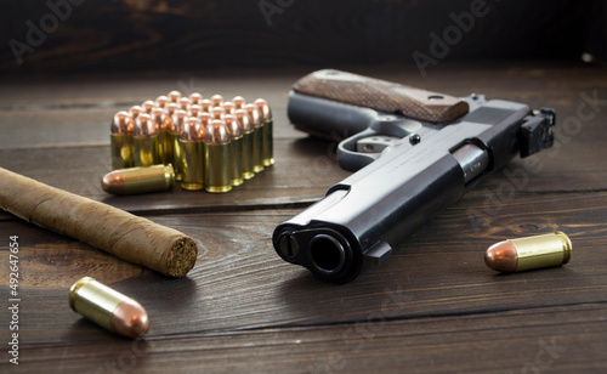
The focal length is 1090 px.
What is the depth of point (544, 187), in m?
0.502
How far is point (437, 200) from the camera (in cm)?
43.9
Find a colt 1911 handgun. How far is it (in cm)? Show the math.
Pixel: (396, 163)
Endpoints: (272, 238), (551, 109)
Span in pixels = √((551 - 272)² + (238 - 109)²) = 307 px
Real span ≈ 13.3 cm
Distance from the camera = focal length · real span / span in pixels = 1090 · 13.3 / 307 = 47.2 cm
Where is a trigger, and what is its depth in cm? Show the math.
Pixel: (375, 143)
Endpoints: (356, 147), (400, 139)
Span in pixels = √((400 - 356)² + (147 - 139)²) = 45 px
Real span ≈ 2.0 cm
Distance from the camera = focal length · real span / span in pixels = 1090 · 2.0 / 45 = 48.4 cm
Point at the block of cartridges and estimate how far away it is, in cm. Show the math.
Pixel: (194, 140)
Endpoints: (111, 139), (271, 141)
Span in pixels = √((271 - 111)² + (141 - 139)²) = 160 px
Real span ≈ 7.4 cm
Distance from the camera = focal length · real span / span in pixels = 1090 · 7.4 / 160 = 50.4 cm
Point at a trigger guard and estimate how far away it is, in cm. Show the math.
Pixel: (355, 156)
Endpoints: (342, 168), (372, 130)
Span in pixels = √((372 - 342)² + (168 - 130)²) = 48 px
Real span ≈ 2.2 cm
Distance from the camera = focal length · real span / span in pixels = 1090 · 2.2 / 48 = 50.0 cm
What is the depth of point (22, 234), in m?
0.446
